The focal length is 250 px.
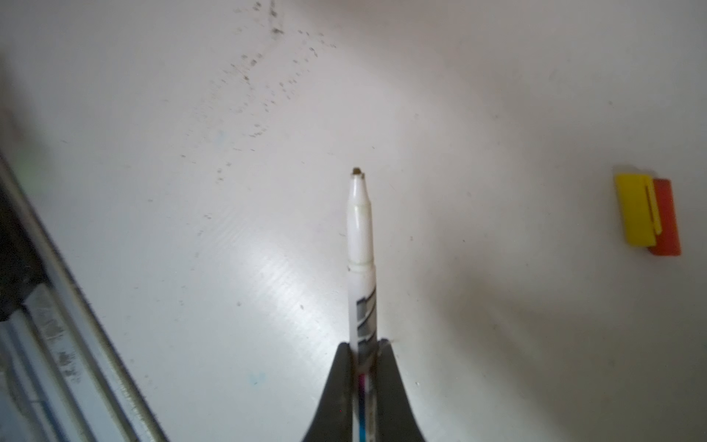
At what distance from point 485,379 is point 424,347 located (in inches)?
1.55

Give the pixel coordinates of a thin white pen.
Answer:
[360,230]

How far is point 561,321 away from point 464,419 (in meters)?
0.08

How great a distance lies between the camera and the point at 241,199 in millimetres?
195

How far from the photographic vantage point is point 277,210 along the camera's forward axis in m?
0.19

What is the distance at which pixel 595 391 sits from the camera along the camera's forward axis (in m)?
0.14

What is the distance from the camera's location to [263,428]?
6.75 inches

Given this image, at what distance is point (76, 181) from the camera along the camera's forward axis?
22.3 cm

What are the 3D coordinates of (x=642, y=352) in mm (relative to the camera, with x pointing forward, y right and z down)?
(143, 162, 75)

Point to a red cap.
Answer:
(667, 221)

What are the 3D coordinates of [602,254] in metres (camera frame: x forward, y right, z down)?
(0.152, 0.148, 0.023)

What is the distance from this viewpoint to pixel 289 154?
19.3 cm

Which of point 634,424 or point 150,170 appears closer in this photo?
point 634,424

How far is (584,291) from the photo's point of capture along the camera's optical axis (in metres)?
0.15

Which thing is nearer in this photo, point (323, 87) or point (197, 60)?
point (323, 87)

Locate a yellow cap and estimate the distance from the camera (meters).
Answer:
(637, 210), 0.146 meters

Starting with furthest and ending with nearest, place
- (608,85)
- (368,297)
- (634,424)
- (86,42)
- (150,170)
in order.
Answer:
(86,42) → (150,170) → (608,85) → (634,424) → (368,297)

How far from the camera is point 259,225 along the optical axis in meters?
0.19

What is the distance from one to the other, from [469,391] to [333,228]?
5.16 inches

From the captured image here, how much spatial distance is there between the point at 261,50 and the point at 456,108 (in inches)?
6.57
